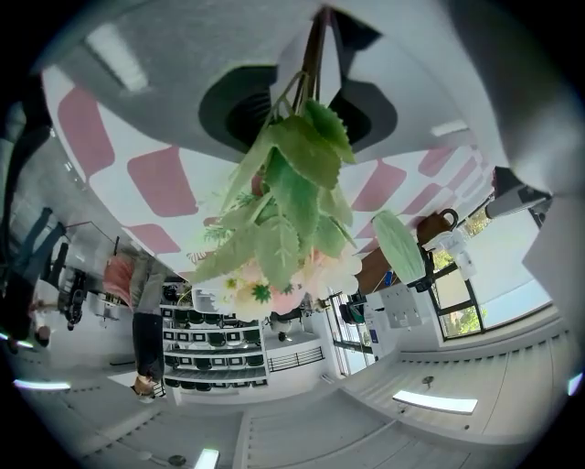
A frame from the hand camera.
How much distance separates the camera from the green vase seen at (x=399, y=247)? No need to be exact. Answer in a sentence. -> In camera coordinates, the green vase seen at (x=399, y=247) has a depth of 180 millimetres.
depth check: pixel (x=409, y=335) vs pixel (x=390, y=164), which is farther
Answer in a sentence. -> Depth comparison of pixel (x=409, y=335) and pixel (x=390, y=164): the farther is pixel (x=409, y=335).
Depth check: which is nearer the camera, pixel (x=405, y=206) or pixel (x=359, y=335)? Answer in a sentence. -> Comparing pixel (x=405, y=206) with pixel (x=359, y=335), the nearer to the camera is pixel (x=405, y=206).
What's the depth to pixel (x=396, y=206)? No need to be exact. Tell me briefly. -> Pixel (x=396, y=206) lies at roughly 210 millimetres from the camera.
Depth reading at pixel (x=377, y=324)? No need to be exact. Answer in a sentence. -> Seen from the camera, pixel (x=377, y=324) lies at a depth of 3188 millimetres.
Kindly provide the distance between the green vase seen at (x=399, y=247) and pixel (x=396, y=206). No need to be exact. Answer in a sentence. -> The direct distance between the green vase seen at (x=399, y=247) and pixel (x=396, y=206) works out to 81 millimetres.
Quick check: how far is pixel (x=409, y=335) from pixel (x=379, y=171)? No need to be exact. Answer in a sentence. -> Measured point to point, pixel (x=409, y=335) and pixel (x=379, y=171) are 4084 millimetres apart.
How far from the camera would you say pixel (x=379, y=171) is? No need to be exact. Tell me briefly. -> The depth of pixel (x=379, y=171) is 142 millimetres.
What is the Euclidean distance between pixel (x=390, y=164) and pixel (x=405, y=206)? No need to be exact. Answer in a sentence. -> The segment joining pixel (x=390, y=164) and pixel (x=405, y=206) has a length of 128 millimetres.
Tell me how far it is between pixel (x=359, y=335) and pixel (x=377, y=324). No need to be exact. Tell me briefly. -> The straight-line distance between pixel (x=359, y=335) and pixel (x=377, y=324) is 1011 millimetres.
